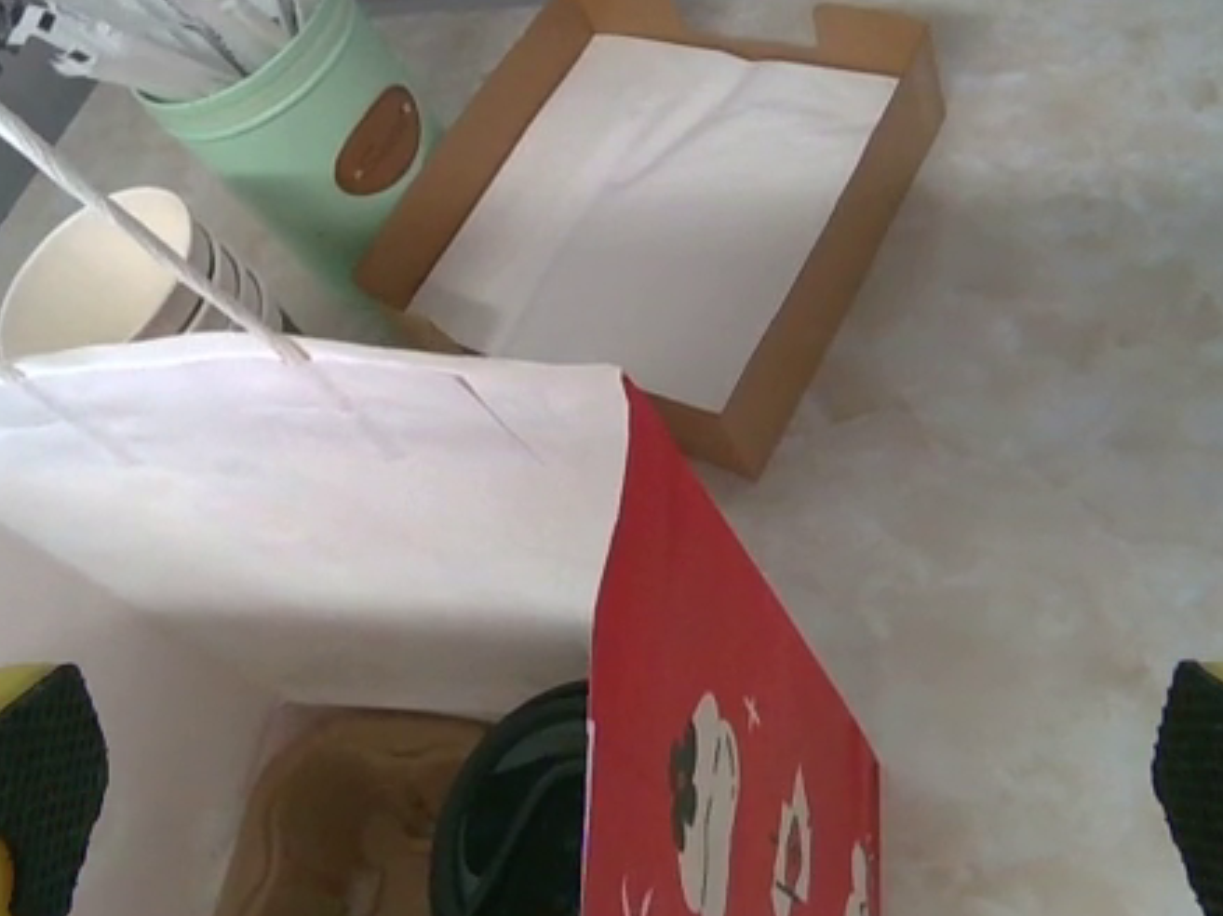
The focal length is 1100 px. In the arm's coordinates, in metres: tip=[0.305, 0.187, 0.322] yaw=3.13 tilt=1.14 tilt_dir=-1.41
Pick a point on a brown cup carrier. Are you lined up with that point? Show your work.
Brown cup carrier: at (305, 853)
Spot straight below the gripper: below the image
Offset right in the image ≈ -0.222 m
Offset up in the image ≈ 0.053 m
Image right, in the arm's axes = (cos(yaw), sin(yaw)) = (cos(3.13), sin(3.13)) = (-1.000, 0.012)
Image up, in the arm's axes = (-sin(yaw), cos(yaw)) = (-0.012, -1.000)
Move = offset right · image right + offset up · image up = -0.222 · (-1.000, 0.012) + 0.053 · (-0.012, -1.000) = (0.221, -0.056) m
Goal = tip + move = (0.305, 0.187) + (0.221, -0.056) = (0.526, 0.131) m
Distance to move = √(0.221² + (-0.056)²) = 0.228 m
Lined up (within 0.02 m)? 0.228 ≥ 0.02, so no
